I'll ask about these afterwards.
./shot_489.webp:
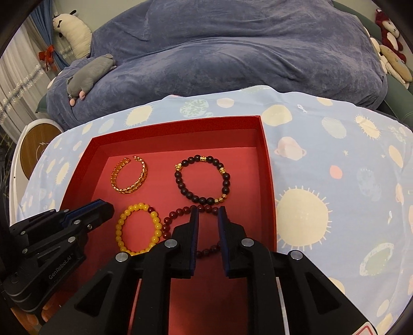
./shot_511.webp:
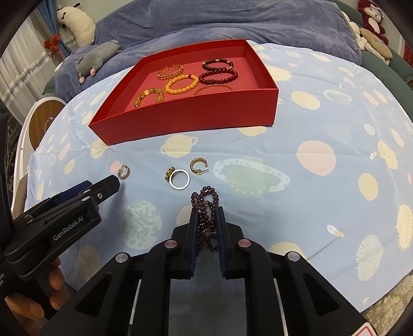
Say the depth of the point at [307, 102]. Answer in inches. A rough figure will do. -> Approximately 7 in.
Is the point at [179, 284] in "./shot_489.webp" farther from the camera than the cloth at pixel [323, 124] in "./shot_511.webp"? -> No.
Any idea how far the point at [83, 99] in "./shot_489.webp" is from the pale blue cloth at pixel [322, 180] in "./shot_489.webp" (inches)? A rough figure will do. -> Approximately 46 in.
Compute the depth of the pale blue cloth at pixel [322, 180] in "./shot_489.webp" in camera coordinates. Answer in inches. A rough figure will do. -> Approximately 6 in.
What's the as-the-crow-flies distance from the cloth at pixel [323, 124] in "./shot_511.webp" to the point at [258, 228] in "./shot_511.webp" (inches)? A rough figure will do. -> Approximately 6 in.
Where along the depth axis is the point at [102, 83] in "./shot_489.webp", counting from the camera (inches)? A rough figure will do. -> Approximately 27 in.
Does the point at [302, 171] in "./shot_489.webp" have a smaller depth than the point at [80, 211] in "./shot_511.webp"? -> No.
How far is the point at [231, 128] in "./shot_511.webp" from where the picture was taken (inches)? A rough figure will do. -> Approximately 7 in.
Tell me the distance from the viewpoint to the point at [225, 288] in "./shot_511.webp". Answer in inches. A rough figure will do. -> Approximately 4 in.
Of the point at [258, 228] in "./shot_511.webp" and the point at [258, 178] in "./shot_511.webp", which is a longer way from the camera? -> The point at [258, 178] in "./shot_511.webp".
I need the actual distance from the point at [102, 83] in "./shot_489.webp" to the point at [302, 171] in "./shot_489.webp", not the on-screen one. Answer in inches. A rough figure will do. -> Approximately 42 in.
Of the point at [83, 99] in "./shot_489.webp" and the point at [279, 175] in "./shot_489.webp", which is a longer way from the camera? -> The point at [83, 99] in "./shot_489.webp".
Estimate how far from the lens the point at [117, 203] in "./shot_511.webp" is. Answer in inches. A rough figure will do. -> Approximately 6 in.
